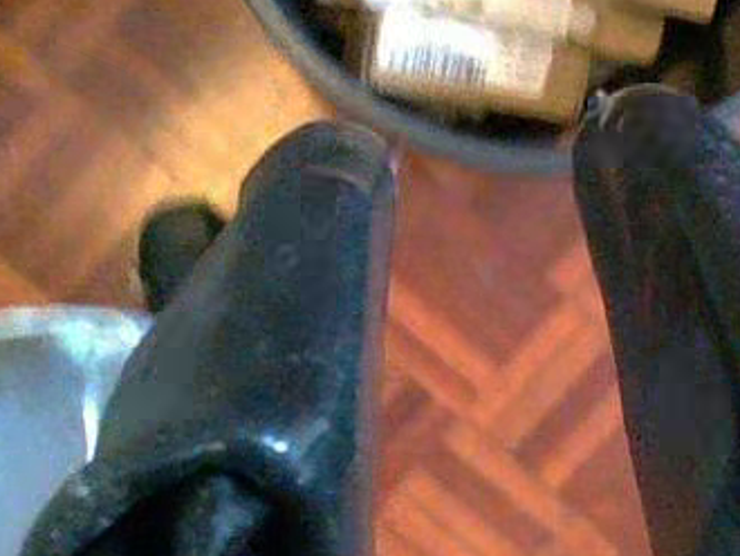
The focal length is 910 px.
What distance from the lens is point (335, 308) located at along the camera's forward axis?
0.06m

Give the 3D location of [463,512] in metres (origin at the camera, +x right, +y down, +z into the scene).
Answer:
(0.071, 0.180, 0.684)

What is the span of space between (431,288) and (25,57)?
12.58 inches

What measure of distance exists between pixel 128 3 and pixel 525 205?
1.011ft

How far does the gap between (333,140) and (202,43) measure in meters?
0.57

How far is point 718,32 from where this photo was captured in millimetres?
430

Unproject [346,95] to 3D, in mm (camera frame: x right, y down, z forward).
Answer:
(-10, -79, 389)

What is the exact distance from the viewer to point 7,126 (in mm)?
639

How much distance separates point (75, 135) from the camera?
2.094 feet

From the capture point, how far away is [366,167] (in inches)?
3.20

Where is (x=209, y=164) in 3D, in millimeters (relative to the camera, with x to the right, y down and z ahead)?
(-111, -79, 640)

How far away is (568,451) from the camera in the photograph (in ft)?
2.22

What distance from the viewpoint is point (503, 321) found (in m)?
0.66

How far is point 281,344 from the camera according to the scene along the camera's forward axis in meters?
0.06

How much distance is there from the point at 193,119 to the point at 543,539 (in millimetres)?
406

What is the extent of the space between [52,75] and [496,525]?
0.46 m

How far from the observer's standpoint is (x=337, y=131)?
0.09 m

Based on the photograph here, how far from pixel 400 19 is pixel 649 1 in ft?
0.43
